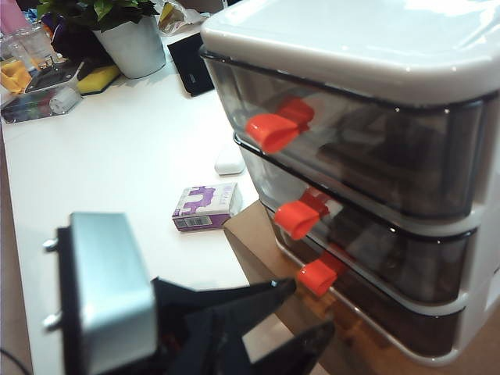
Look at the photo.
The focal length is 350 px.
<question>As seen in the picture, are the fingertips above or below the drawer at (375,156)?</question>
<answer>below</answer>
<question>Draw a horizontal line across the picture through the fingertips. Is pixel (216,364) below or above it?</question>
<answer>below</answer>
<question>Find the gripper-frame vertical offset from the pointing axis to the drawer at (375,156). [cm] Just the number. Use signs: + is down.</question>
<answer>-2.8</answer>
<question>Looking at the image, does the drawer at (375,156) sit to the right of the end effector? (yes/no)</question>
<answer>yes</answer>
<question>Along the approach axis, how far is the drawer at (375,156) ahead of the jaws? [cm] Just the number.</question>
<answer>4.5</answer>
